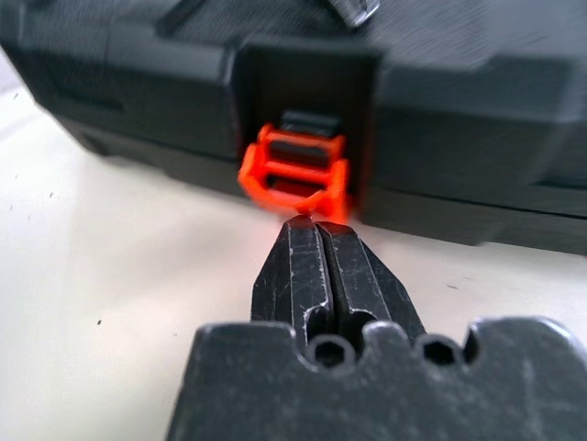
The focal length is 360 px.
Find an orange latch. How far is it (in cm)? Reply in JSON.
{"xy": [282, 184], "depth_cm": 10.9}
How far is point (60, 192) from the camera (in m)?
0.157
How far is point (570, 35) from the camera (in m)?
0.077
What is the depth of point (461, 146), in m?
0.082
